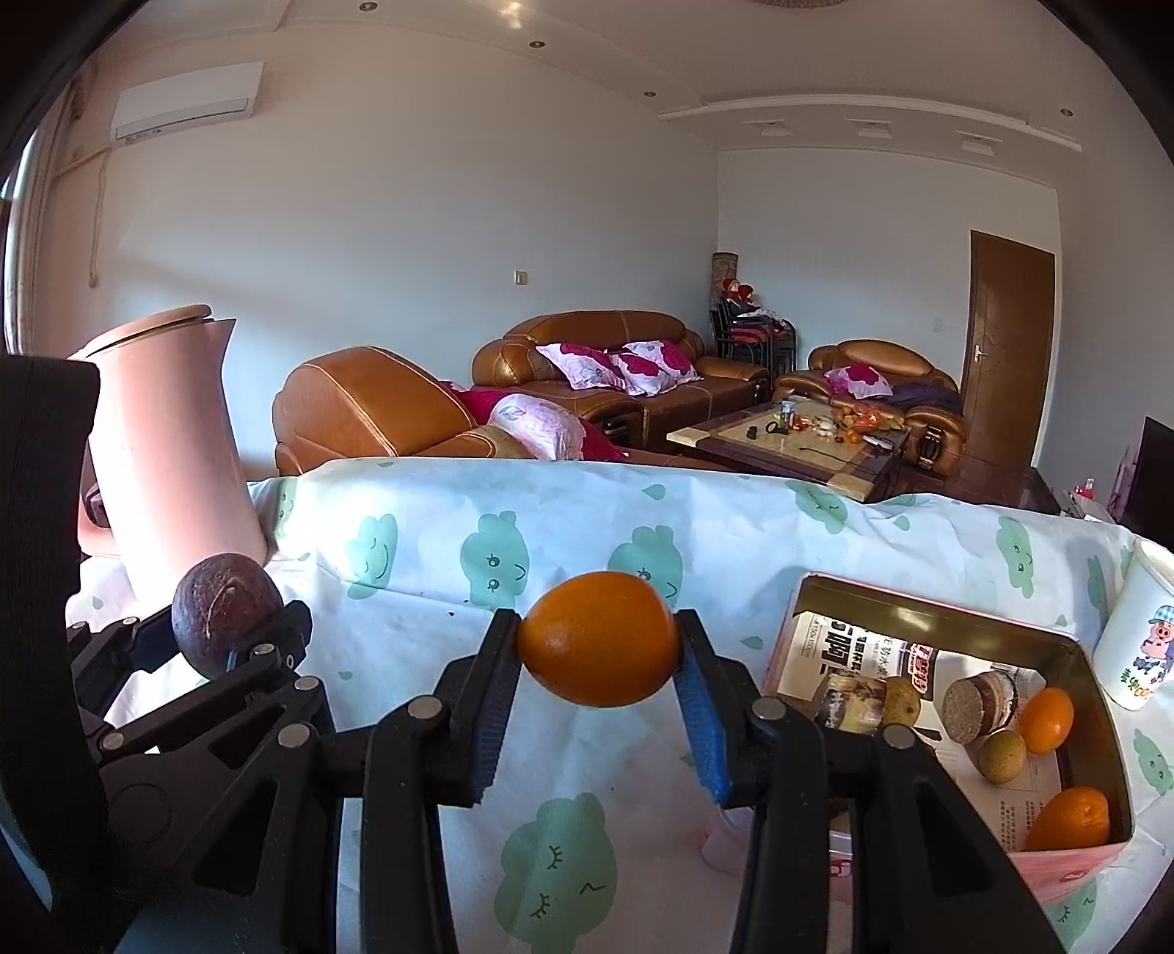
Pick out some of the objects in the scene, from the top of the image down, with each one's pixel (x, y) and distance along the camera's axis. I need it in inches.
1. pink floral pillow: [666, 355], 115.8 in
2. brown leather sofa: [512, 362], 94.2 in
3. pink floral pillow: [584, 368], 90.7 in
4. pink floral pillow: [642, 376], 101.8 in
5. pink floral pillow: [860, 381], 114.7 in
6. brown leather sofa: [362, 401], 40.8 in
7. pink floral pillow: [549, 431], 51.3 in
8. brown leather sofa: [936, 444], 96.6 in
9. wooden coffee table: [865, 472], 54.0 in

